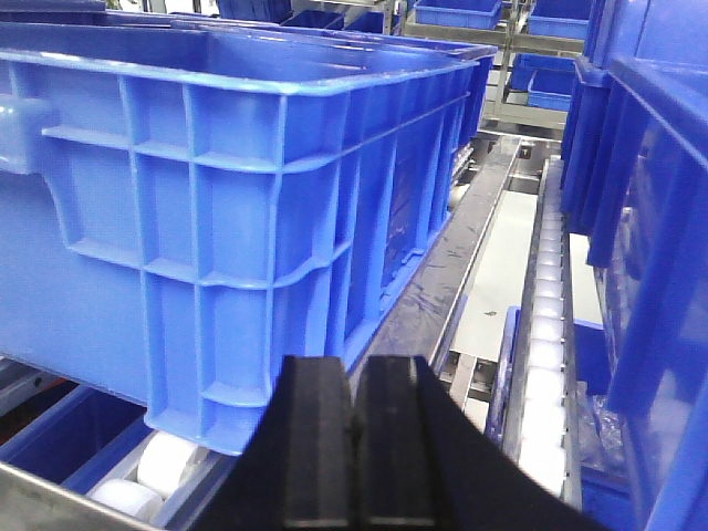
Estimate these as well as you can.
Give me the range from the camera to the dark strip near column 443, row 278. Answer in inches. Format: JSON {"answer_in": 17.1}
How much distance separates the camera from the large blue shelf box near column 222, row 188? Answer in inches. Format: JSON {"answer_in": 8.3}
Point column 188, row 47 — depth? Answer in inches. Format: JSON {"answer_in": 24.1}
